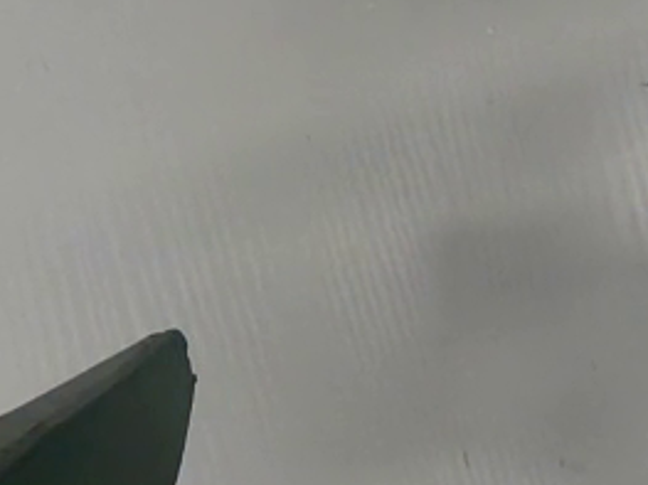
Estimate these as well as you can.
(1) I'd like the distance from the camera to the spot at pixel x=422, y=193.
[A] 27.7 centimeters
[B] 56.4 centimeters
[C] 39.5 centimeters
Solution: [A]
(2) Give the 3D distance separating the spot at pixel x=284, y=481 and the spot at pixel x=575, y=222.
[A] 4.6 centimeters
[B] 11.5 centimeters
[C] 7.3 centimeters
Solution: [B]
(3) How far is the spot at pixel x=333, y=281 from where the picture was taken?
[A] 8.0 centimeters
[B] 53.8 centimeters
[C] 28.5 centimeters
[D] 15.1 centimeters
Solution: [C]
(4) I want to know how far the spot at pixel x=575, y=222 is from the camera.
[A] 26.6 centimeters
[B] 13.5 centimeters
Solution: [A]
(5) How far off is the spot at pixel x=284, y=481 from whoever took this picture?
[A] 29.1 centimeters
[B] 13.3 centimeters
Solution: [A]
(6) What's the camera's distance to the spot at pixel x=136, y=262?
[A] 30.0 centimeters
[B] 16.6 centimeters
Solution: [A]
